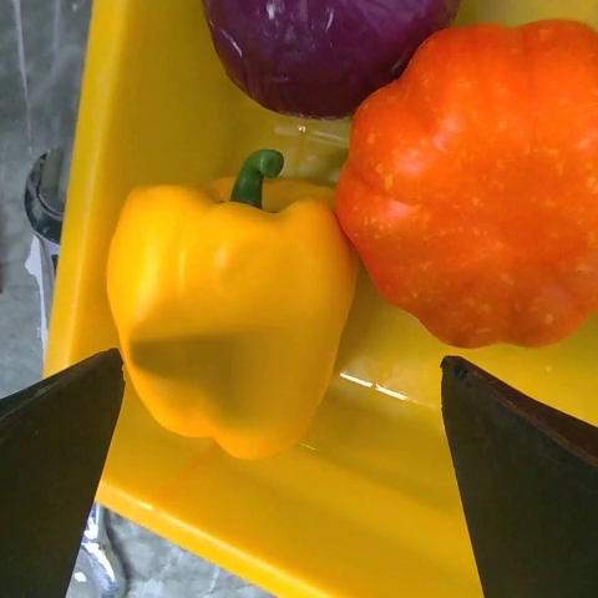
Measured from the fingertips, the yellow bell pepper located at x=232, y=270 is 1.2 inches away.
